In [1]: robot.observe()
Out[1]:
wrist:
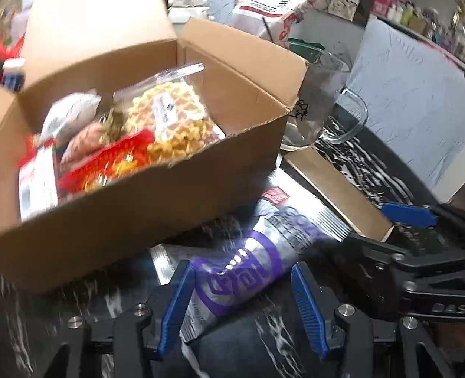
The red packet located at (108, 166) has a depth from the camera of 7 inches.
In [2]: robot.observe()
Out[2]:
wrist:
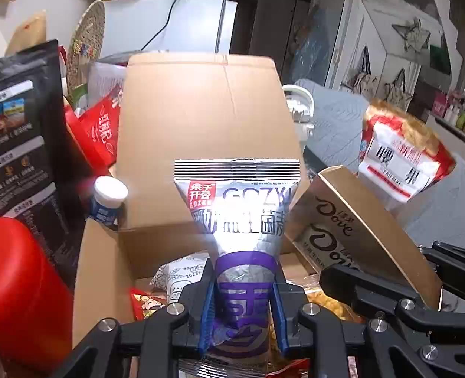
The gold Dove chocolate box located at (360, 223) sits 4 inches from the camera.
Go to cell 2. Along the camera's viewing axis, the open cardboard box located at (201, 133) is 10 inches out.
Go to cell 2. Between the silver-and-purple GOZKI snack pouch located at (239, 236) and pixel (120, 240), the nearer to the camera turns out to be the silver-and-purple GOZKI snack pouch located at (239, 236).
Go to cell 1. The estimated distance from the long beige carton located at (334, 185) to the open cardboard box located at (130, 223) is 6 inches.
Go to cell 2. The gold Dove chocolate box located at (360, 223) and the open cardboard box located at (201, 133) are 8 inches apart.
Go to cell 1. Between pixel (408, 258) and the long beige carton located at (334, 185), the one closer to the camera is pixel (408, 258).
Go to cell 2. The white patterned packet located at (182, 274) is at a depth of 8 inches.
